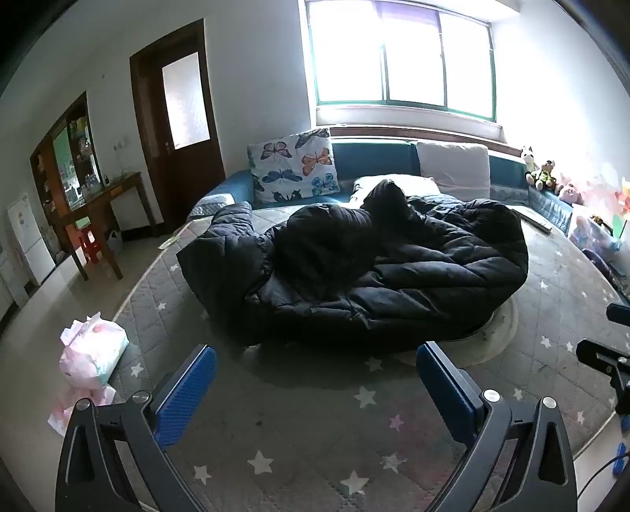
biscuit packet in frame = no
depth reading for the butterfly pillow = 1.73 m
